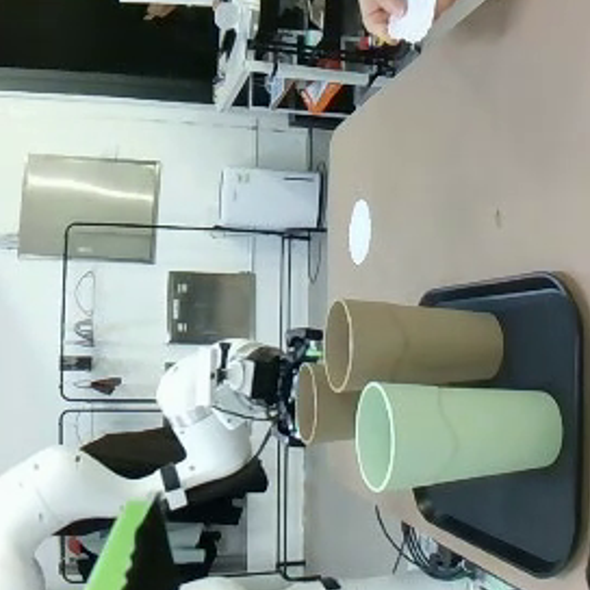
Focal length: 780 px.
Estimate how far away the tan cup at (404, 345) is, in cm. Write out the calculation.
Real size ≈ 16.9 cm
Edge pixels: (326, 345), (502, 345)
Size in pixels = 502 - 326 = 176 px
Distance = focal length × real size / size in pixels = 780 × 16.9 / 176 = 74.9 cm
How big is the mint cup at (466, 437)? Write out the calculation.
Real size ≈ 17.2 cm
Edge pixels: (356, 437), (560, 437)
Size in pixels = 560 - 356 = 204 px
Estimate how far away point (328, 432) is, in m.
0.820
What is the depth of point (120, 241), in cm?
446.9
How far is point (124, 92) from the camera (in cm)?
456.7
